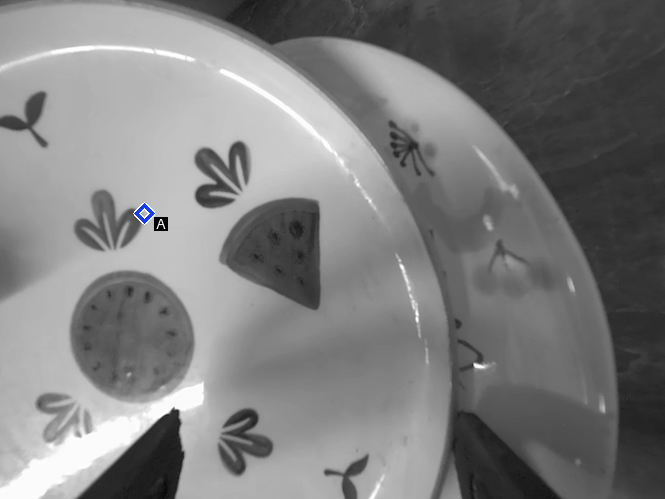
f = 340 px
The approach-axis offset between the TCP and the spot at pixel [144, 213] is 1.6 inches.
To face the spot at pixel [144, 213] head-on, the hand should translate 2.2 inches to the left and 1.8 inches up.
